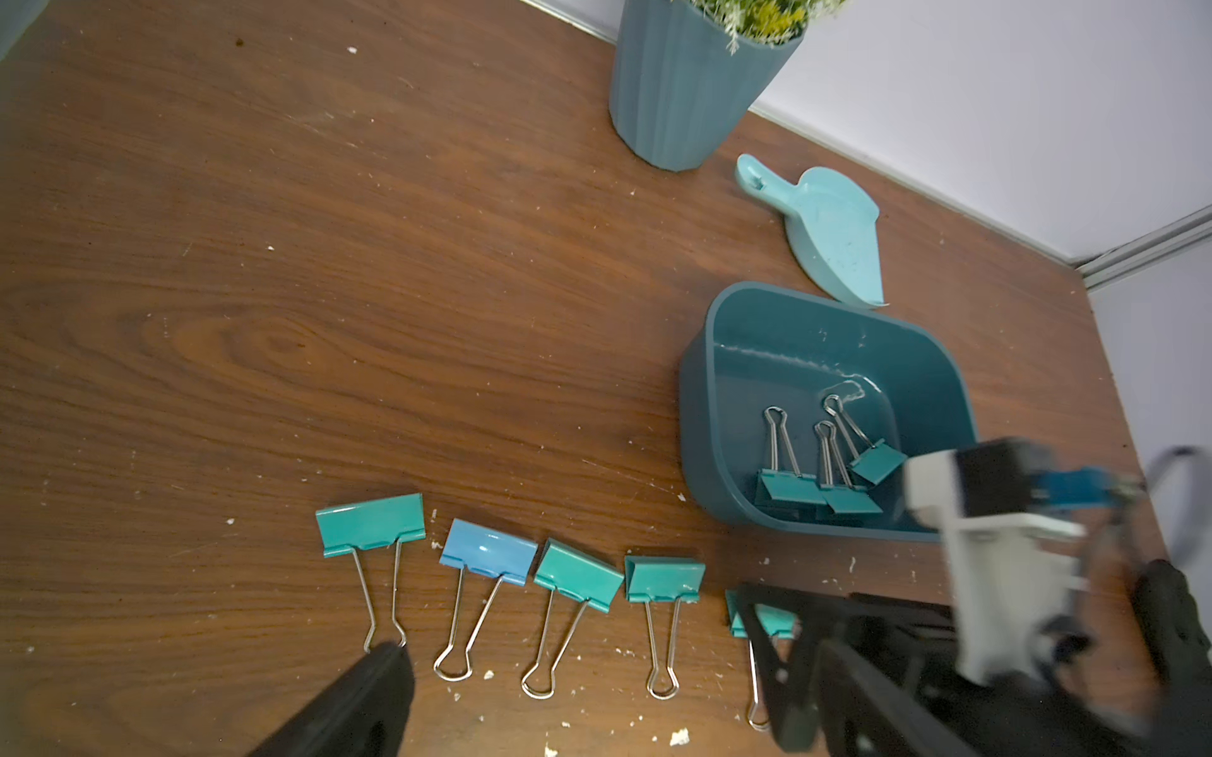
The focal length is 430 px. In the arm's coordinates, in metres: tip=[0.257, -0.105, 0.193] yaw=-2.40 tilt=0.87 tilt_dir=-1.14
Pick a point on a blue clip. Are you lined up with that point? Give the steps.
Blue clip: pixel (481, 550)
Spot straight below the gripper: (500, 594)
Offset right in the picture ≈ -0.015 m
Offset up in the picture ≈ 0.023 m
Picture right, in the arm's axes = (cos(yaw), sin(yaw)) = (cos(-2.40), sin(-2.40)) = (-0.737, -0.675)
Picture up, in the arm's axes = (-sin(yaw), cos(yaw)) = (0.675, -0.737)
Move = offset right × picture right + offset up × picture up = -0.015 × (-0.737, -0.675) + 0.023 × (0.675, -0.737) = (0.027, -0.007) m
Goal = tip + move = (0.257, -0.105) + (0.027, -0.007) = (0.284, -0.112) m
Length of the move = √(0.027² + (-0.007)²) = 0.028 m
Lined up (within 0.02 m)? 0.028 ≥ 0.02, so no
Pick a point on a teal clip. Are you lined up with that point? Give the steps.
Teal clip: pixel (570, 574)
Spot straight below the gripper: (500, 594)
Offset right in the picture ≈ 0.040 m
Offset up in the picture ≈ 0.011 m
Picture right, in the arm's axes = (cos(yaw), sin(yaw)) = (cos(-2.40), sin(-2.40)) = (-0.737, -0.675)
Picture up, in the arm's axes = (-sin(yaw), cos(yaw)) = (0.675, -0.737)
Move = offset right × picture right + offset up × picture up = 0.040 × (-0.737, -0.675) + 0.011 × (0.675, -0.737) = (-0.022, -0.035) m
Goal = tip + move = (0.257, -0.105) + (-0.022, -0.035) = (0.235, -0.140) m
Length of the move = √((-0.022)² + (-0.035)²) = 0.041 m
Lined up (within 0.02 m)? 0.041 ≥ 0.02, so no
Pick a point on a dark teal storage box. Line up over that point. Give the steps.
Dark teal storage box: pixel (780, 348)
Spot straight below the gripper: (500, 594)
Offset right in the picture ≈ 0.221 m
Offset up in the picture ≈ 0.182 m
Picture right, in the arm's axes = (cos(yaw), sin(yaw)) = (cos(-2.40), sin(-2.40)) = (-0.737, -0.675)
Picture up, in the arm's axes = (-sin(yaw), cos(yaw)) = (0.675, -0.737)
Move = offset right × picture right + offset up × picture up = 0.221 × (-0.737, -0.675) + 0.182 × (0.675, -0.737) = (-0.040, -0.283) m
Goal = tip + move = (0.257, -0.105) + (-0.040, -0.283) = (0.217, -0.388) m
Length of the move = √((-0.040)² + (-0.283)²) = 0.286 m
Lined up before the move (within 0.02 m)? 0.286 ≥ 0.02, so no
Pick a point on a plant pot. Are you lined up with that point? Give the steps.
Plant pot: pixel (683, 88)
Spot straight below the gripper: (500, 594)
Offset right in the picture ≈ 0.098 m
Offset up in the picture ≈ 0.336 m
Picture right, in the arm's axes = (cos(yaw), sin(yaw)) = (cos(-2.40), sin(-2.40)) = (-0.737, -0.675)
Picture up, in the arm's axes = (-sin(yaw), cos(yaw)) = (0.675, -0.737)
Move = offset right × picture right + offset up × picture up = 0.098 × (-0.737, -0.675) + 0.336 × (0.675, -0.737) = (0.155, -0.314) m
Goal = tip + move = (0.257, -0.105) + (0.155, -0.314) = (0.412, -0.419) m
Length of the move = √(0.155² + (-0.314)²) = 0.350 m
Lined up (within 0.02 m)? 0.350 ≥ 0.02, so no
